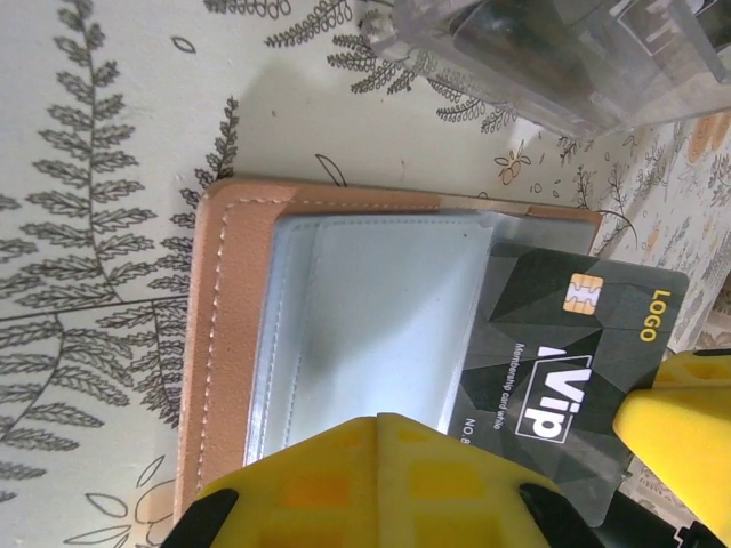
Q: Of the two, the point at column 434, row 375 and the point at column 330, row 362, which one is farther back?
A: point at column 434, row 375
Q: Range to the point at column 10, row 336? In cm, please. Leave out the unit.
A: 6.1
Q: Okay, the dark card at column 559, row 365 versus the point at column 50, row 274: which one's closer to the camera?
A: point at column 50, row 274
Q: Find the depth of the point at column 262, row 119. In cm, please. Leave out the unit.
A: 7.4
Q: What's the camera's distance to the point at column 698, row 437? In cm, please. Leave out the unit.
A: 11.1
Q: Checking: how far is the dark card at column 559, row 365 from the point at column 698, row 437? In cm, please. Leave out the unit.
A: 3.6
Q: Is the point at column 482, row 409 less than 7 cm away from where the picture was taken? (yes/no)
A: No
